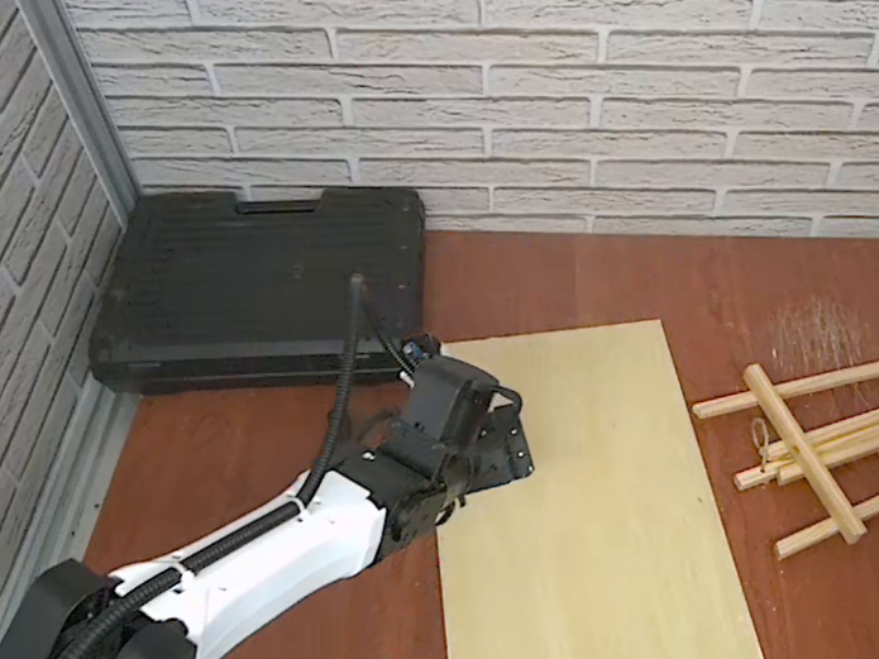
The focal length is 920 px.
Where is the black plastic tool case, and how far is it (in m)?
(211, 294), 1.073 m
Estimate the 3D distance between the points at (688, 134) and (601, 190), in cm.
13.5
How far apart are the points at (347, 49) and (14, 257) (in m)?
0.42
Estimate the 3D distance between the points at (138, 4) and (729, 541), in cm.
86.3
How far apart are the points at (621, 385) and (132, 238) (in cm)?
63.0
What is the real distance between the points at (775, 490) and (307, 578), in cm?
58.5
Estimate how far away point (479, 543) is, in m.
0.96
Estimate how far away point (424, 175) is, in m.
1.19
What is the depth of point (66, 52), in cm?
101.3
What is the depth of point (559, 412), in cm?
105.9
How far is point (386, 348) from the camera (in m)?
0.79
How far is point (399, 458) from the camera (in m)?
0.69
